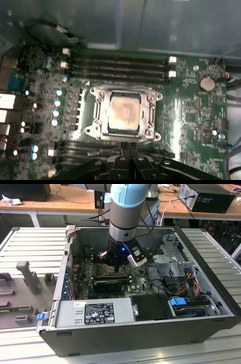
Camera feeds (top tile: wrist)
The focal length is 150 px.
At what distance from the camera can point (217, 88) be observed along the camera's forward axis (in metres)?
0.212

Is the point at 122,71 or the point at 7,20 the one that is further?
the point at 122,71

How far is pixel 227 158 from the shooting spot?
18.2 centimetres

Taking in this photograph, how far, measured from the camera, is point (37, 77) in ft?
0.709

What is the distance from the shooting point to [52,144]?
0.183m

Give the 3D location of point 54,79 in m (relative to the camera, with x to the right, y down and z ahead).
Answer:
(-0.094, -0.018, 0.215)

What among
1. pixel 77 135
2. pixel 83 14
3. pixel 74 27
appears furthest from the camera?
pixel 77 135

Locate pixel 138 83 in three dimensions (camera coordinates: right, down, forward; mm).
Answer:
(27, -12, 212)

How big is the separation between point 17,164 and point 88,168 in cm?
15.9

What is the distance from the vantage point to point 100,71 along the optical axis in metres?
0.216

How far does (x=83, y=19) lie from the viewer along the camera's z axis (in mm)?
164

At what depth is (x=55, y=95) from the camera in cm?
21.2

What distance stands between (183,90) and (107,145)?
0.130 metres

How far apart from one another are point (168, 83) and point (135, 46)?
0.069m

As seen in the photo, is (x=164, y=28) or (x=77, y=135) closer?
(x=164, y=28)

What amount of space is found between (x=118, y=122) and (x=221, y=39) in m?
0.160

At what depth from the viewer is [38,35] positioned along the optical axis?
195 millimetres

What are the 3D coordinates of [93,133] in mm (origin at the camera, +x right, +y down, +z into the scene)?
(-35, 57, 201)

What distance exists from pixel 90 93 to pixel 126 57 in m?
0.074

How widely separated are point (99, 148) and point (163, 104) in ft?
0.347

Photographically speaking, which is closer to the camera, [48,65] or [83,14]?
[83,14]

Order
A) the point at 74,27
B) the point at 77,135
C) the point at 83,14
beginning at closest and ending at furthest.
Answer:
the point at 83,14, the point at 74,27, the point at 77,135

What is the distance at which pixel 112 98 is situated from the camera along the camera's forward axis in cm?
20.3
